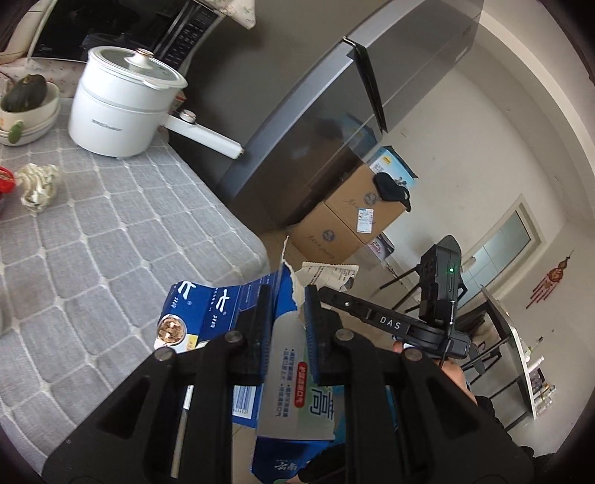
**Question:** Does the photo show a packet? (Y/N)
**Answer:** Y.

